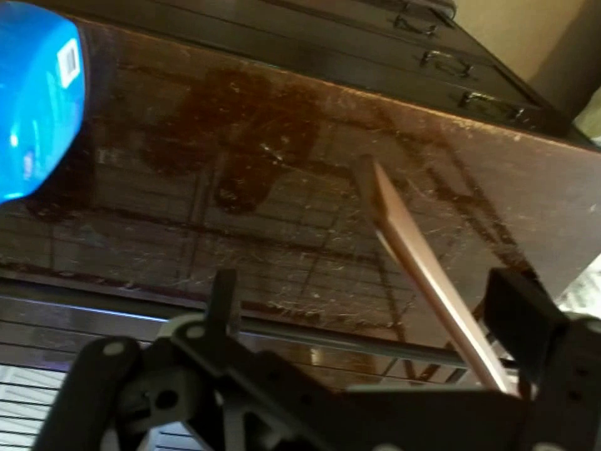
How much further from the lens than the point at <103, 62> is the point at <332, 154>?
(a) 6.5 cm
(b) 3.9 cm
(a) 6.5 cm
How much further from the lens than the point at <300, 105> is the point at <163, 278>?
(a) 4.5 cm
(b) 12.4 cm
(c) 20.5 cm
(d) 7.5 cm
(b) 12.4 cm
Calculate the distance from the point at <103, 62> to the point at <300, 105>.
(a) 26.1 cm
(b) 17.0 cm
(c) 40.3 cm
(b) 17.0 cm
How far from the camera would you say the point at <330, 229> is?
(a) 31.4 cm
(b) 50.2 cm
(b) 50.2 cm
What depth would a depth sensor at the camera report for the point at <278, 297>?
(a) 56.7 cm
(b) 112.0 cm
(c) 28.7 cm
(a) 56.7 cm
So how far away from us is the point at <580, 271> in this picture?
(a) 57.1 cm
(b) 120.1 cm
(a) 57.1 cm
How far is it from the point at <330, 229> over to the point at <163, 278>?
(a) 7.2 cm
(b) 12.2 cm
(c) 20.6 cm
(c) 20.6 cm
